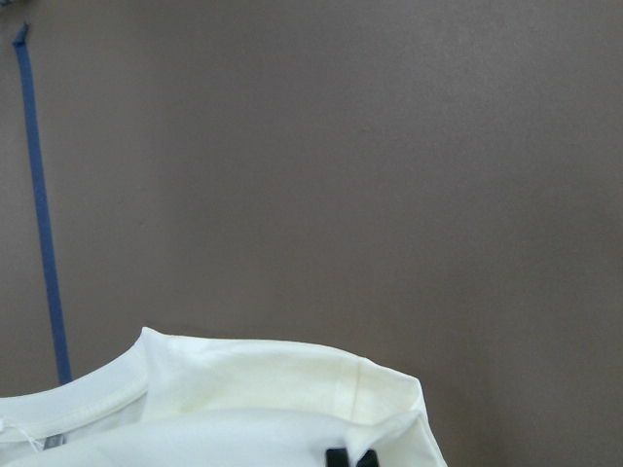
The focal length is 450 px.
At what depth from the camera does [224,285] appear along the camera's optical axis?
271 mm

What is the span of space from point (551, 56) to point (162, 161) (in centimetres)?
23.3

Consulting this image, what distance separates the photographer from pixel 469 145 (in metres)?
0.242

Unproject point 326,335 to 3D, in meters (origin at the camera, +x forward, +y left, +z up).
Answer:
(0.252, -0.008, -0.058)

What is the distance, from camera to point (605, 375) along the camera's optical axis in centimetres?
21.5

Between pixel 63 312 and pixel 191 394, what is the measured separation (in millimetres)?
108

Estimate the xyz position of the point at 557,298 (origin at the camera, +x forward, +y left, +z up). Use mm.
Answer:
(224, -122, -33)

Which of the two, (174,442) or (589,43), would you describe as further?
(589,43)

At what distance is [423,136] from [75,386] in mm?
265

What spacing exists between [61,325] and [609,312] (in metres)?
0.321

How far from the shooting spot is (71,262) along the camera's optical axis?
0.300 metres

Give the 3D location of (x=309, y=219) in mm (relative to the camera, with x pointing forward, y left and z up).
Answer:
(261, 2, 7)

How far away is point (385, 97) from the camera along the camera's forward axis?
256 millimetres

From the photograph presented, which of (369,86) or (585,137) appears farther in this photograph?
(369,86)

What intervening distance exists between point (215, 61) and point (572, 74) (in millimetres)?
206

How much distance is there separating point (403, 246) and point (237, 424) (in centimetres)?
12.3

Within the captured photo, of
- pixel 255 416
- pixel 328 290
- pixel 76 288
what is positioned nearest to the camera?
pixel 255 416

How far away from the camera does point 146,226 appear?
0.288 m

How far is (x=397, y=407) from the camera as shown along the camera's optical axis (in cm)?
23.2

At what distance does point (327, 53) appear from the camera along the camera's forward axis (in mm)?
268

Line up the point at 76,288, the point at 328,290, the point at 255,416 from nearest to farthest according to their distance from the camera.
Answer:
the point at 255,416
the point at 328,290
the point at 76,288

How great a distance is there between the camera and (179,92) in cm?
29.1

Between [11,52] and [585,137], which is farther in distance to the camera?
[11,52]
